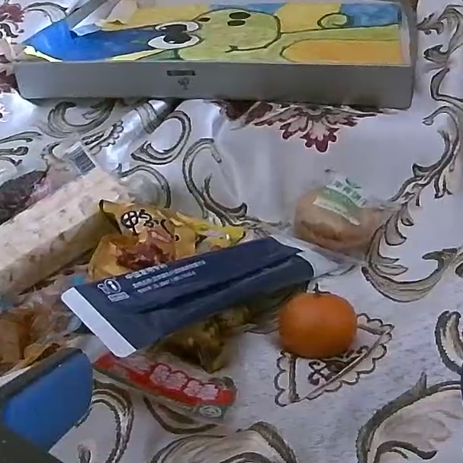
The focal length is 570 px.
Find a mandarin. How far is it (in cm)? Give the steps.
Location: (318, 323)
Edges: (275, 322), (357, 329)
Span in pixels = sqrt((357 - 275)^2 + (329 - 322)^2) = 82 px
True span ≈ 3.9 cm
Depth = focal length * true span / span in pixels = 570 * 3.9 / 82 = 27.1 cm
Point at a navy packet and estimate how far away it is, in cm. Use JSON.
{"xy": [187, 293], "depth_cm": 25.7}
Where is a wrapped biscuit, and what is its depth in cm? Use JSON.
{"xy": [335, 217], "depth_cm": 33.3}
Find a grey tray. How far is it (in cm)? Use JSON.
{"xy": [217, 87], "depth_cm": 44.4}
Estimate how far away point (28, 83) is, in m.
0.472
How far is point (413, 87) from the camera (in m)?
0.421
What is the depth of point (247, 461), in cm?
19.9
